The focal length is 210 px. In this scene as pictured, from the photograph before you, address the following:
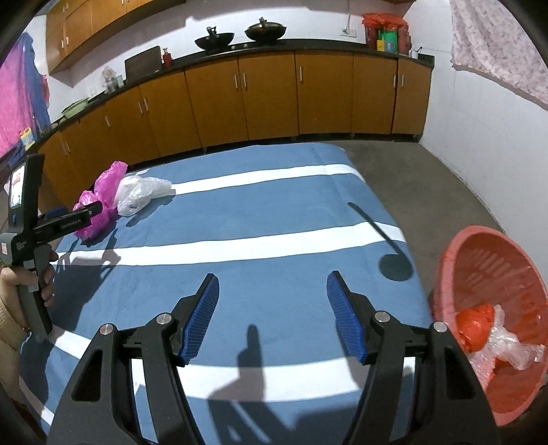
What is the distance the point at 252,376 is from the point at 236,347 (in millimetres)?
27

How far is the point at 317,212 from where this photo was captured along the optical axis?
0.784 ft

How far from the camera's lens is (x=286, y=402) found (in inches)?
4.15

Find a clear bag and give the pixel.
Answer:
(507, 346)

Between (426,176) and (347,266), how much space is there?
1420 millimetres

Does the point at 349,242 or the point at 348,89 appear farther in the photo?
the point at 348,89

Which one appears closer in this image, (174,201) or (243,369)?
(243,369)

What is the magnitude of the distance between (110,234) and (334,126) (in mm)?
1578

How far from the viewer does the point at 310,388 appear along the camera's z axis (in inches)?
4.39

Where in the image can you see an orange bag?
(474, 325)

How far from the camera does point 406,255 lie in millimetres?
177

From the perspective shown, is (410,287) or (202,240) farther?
(202,240)

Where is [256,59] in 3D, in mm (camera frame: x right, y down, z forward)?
(-113, -1069, 1074)

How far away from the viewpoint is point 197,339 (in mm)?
73

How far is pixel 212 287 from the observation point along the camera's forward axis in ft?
0.334

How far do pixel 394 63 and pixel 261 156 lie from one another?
1563 millimetres

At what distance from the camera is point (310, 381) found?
4.53 inches

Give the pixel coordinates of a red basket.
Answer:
(507, 274)

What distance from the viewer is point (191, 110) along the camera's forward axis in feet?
4.218

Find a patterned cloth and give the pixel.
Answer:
[497,45]

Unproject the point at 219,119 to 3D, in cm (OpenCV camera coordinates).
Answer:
(-38.9, -74.3, 136.0)
